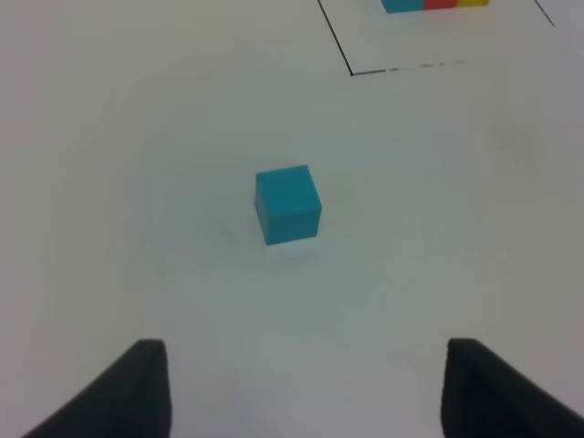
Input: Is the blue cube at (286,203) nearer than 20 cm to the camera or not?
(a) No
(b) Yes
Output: a
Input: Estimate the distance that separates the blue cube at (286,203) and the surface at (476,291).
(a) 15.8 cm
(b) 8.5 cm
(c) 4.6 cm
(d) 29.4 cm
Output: a
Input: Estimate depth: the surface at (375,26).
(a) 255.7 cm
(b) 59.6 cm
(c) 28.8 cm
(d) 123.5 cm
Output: b
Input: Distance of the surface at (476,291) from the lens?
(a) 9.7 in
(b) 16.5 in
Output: b
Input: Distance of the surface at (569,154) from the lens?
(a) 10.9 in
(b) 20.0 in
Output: b
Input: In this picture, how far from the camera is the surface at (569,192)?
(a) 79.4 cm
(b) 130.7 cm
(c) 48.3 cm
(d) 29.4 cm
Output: c
